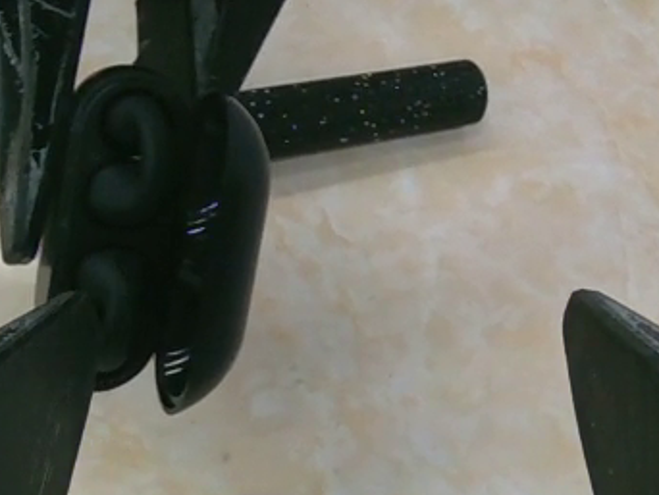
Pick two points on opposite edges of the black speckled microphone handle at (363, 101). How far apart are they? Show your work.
True span ≈ 3.7 cm
Edges: (360, 76), (370, 142)
Span in the image = √((370 − 360)² + (142 − 76)²) = 67 px
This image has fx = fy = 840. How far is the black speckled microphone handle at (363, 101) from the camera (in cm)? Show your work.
Depth = focal length × true span / span in the image = 840 × 3.7 / 67 = 46.4 cm
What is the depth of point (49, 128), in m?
0.163
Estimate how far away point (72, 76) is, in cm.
16.2
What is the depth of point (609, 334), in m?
0.125
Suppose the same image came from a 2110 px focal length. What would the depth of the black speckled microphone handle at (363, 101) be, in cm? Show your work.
Depth = focal length × true span / span in the image = 2110 × 3.7 / 67 = 116.5 cm
